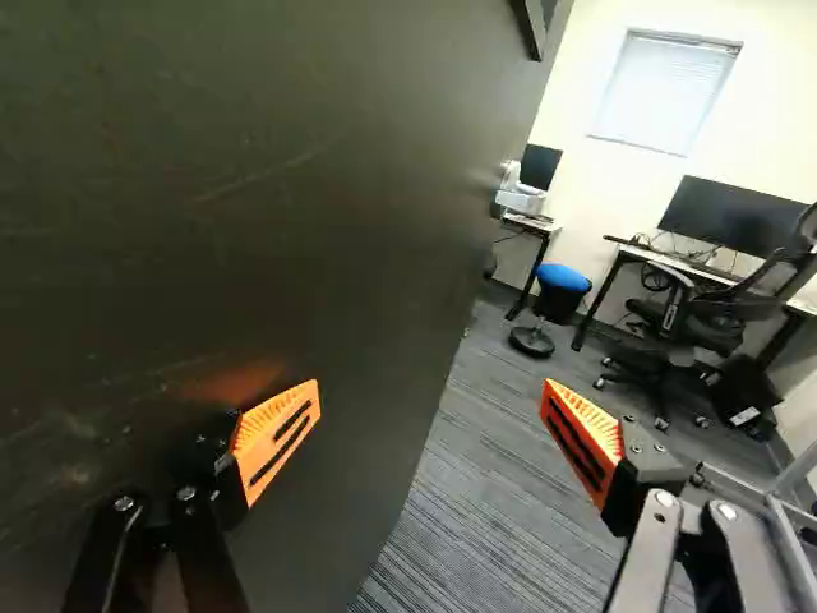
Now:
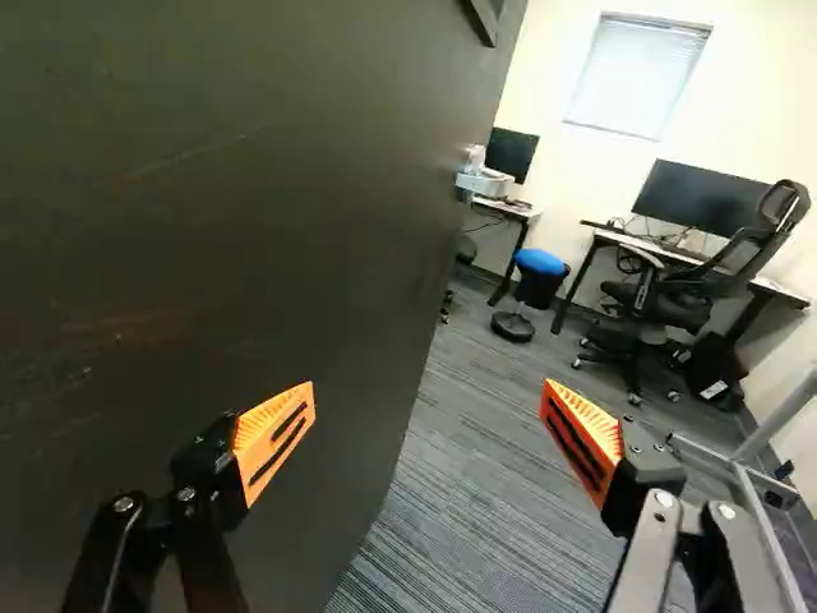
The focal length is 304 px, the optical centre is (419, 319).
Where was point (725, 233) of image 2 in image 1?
[757, 252]
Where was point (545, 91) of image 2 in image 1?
[569, 106]
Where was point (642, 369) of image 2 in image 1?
[668, 392]
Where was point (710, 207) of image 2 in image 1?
[740, 226]
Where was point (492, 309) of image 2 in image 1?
[510, 324]
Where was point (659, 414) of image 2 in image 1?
[686, 440]
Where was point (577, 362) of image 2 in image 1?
[600, 381]
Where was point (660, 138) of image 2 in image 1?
[688, 154]
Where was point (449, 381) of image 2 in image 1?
[468, 397]
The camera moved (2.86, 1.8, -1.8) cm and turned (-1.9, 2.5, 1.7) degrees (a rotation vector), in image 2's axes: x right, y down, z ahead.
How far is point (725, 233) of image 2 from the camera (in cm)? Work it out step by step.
In image 1: (757, 252)
Lens distortion: too large to triangulate
Depth by eye ≈ 193.8 cm
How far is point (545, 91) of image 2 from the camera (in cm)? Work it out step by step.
In image 1: (569, 106)
Lens distortion: small
Corrected for the turn = (569, 106) rotated by (1.9, -2.5, -1.7) degrees = (550, 91)
Disparity in x = 550 - 545 = 5 px, too small to triangulate
Depth by eye ≈ 235.5 cm
